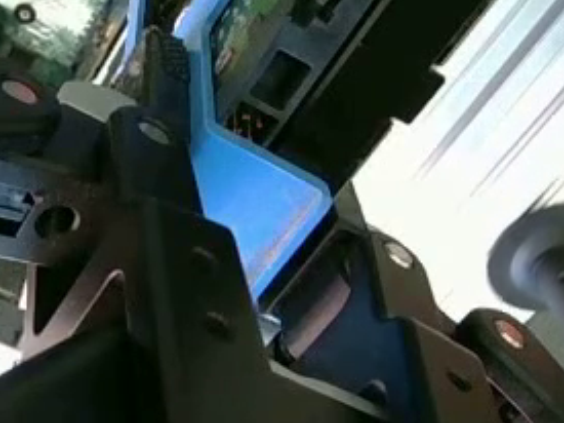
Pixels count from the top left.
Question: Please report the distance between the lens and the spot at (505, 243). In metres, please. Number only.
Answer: 0.550

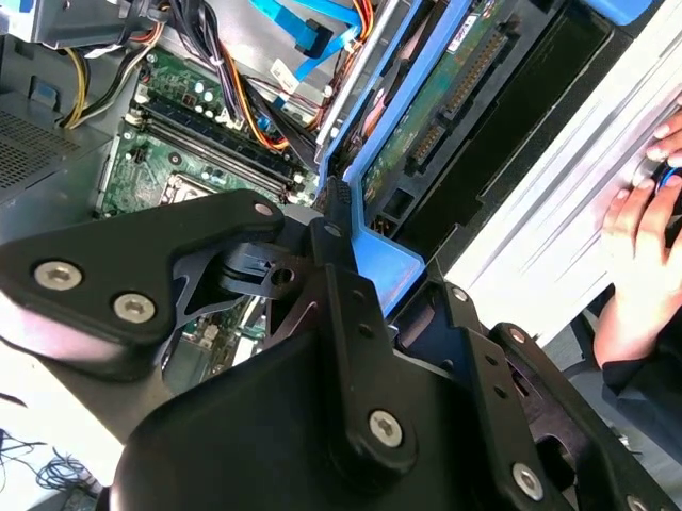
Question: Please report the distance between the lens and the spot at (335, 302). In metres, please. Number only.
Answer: 0.087

